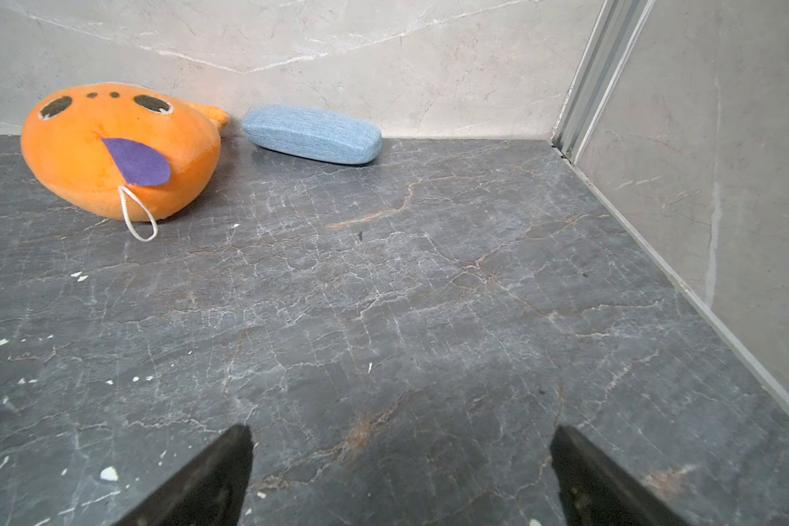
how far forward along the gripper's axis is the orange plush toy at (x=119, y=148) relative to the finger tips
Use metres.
0.145 metres
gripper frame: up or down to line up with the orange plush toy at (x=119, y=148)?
Up
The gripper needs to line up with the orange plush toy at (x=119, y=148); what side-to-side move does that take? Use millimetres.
Left 187 millimetres
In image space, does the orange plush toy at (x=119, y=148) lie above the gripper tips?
Yes
